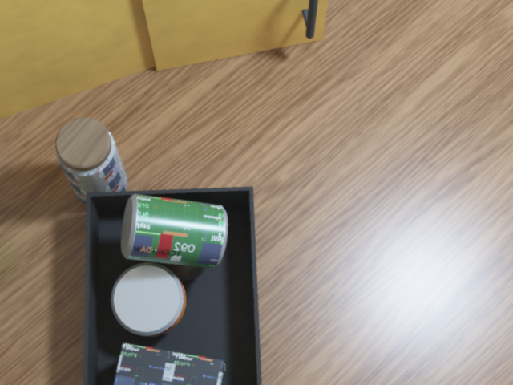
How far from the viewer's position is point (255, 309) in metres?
1.117

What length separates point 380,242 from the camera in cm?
122.1

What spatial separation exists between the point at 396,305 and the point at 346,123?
24.8 cm

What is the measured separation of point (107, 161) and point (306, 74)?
322 millimetres

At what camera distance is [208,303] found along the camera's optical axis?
3.910 ft

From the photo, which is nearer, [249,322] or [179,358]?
[179,358]

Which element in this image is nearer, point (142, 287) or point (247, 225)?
point (142, 287)

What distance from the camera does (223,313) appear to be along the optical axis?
1.188 metres

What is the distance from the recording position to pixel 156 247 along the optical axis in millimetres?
1081

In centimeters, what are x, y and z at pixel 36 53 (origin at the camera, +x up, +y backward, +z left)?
(16.6, -116.0, 26.3)

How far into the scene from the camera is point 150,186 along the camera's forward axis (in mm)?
1245

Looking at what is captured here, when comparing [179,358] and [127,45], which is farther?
[127,45]

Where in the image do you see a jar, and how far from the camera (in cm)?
(90, 158), 110.1 cm

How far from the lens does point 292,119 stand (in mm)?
1276

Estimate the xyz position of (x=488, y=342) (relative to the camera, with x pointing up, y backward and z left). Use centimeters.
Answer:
(-18.3, -118.0, -28.2)

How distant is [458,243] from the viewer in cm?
122.1

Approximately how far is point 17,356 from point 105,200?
0.711 feet

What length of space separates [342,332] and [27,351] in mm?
383
